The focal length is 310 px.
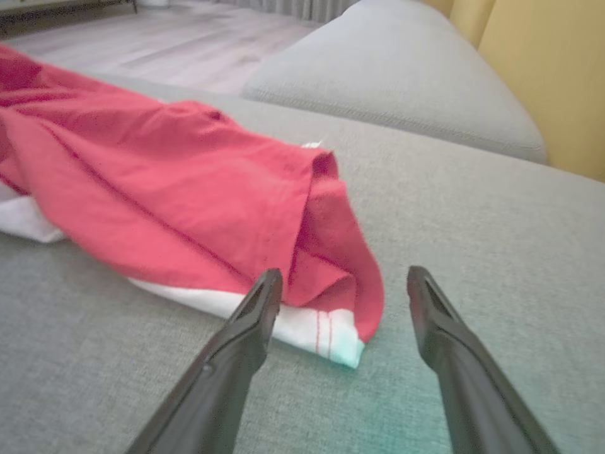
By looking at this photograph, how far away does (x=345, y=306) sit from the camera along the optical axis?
13.6 centimetres

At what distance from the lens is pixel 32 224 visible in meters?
0.170

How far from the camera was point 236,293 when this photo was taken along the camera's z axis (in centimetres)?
13.7

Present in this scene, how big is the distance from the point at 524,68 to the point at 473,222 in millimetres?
763

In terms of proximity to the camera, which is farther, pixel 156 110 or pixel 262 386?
pixel 156 110

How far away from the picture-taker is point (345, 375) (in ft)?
0.415

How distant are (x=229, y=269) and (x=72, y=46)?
88.44 inches

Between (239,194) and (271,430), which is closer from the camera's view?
(271,430)

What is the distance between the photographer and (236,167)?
6.59 inches

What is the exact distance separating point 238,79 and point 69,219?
163.7 cm

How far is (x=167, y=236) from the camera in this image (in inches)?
6.07

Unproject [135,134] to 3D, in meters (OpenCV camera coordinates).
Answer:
(-0.095, -0.052, 0.193)

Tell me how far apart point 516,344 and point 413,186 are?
0.441 feet

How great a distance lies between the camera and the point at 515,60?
790 millimetres

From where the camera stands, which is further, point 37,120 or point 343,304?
point 37,120

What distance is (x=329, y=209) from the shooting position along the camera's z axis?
5.25 inches

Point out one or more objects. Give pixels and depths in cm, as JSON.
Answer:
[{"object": "garment", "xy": [144, 188], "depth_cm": 16.8}]

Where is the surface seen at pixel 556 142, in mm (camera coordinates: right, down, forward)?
(440, -149, 496)
